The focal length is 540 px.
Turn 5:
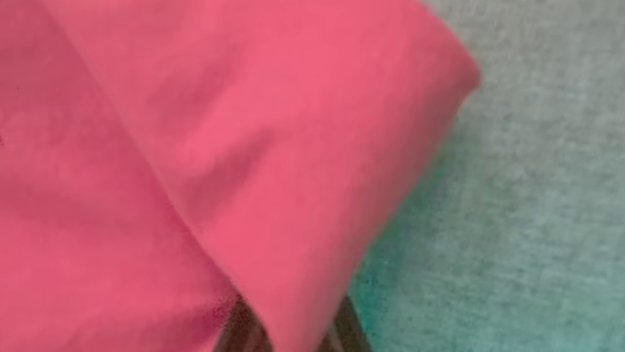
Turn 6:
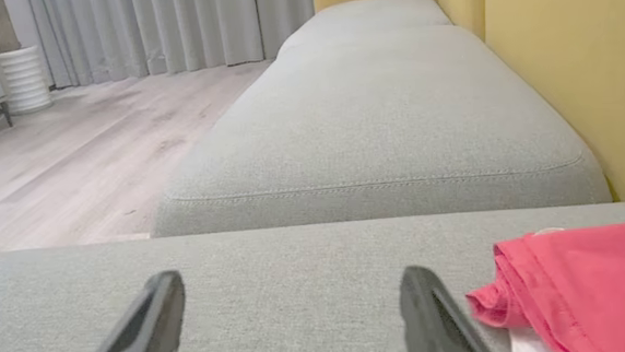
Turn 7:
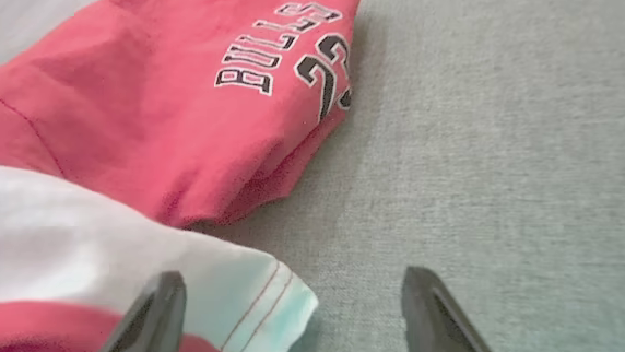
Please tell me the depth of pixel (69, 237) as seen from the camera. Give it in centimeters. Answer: 12.3
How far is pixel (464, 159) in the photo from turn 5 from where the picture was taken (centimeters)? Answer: 10.1
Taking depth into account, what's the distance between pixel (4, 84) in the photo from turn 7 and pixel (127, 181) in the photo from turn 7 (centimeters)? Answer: 4.9
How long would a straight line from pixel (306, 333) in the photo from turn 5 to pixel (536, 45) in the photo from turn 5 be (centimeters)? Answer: 6.7
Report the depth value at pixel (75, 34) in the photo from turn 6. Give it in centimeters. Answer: 389.5
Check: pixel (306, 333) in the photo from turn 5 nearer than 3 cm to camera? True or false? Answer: false
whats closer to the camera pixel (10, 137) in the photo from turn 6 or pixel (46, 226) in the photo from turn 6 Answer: pixel (46, 226) in the photo from turn 6
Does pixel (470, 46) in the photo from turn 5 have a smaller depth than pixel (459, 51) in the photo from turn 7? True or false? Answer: true
